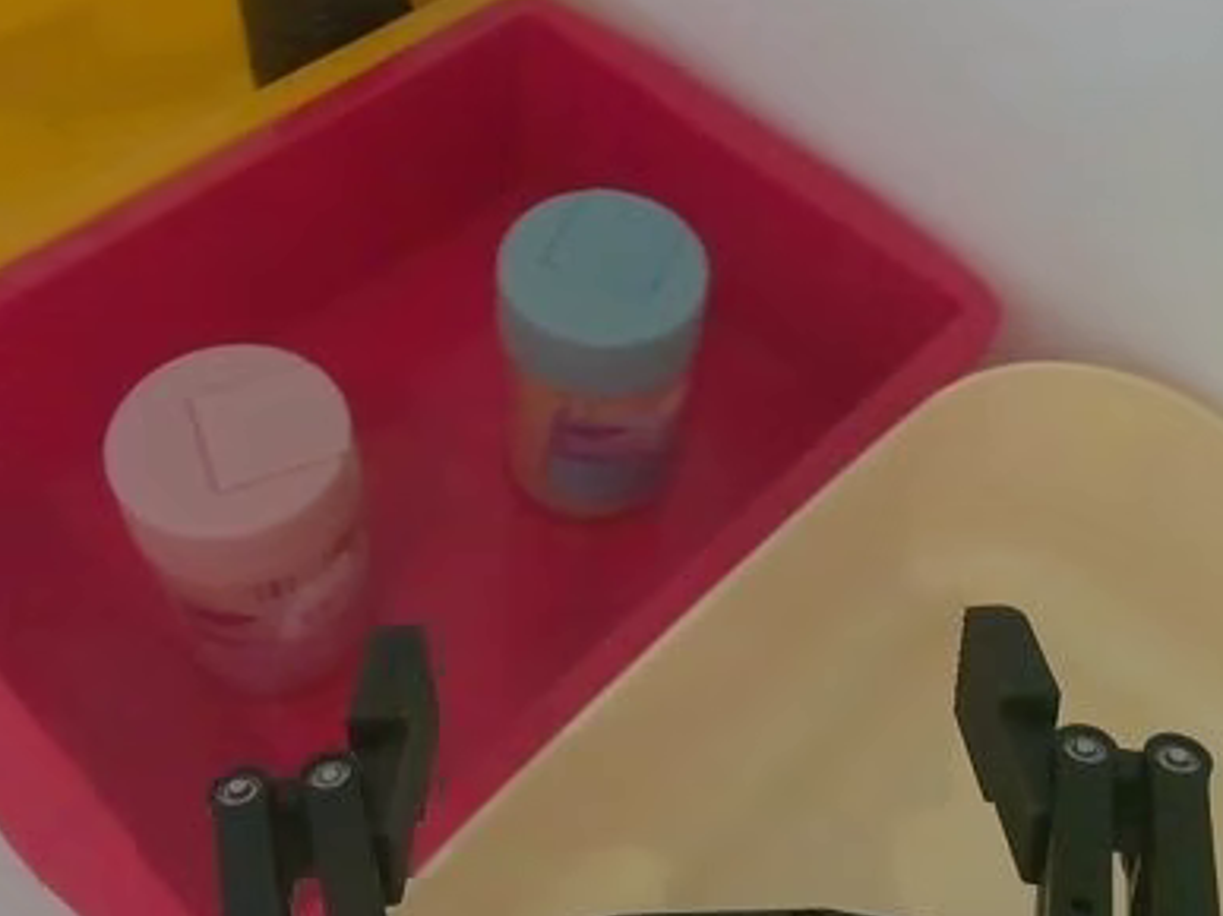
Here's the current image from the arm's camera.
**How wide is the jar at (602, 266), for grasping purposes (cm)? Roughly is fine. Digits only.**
4

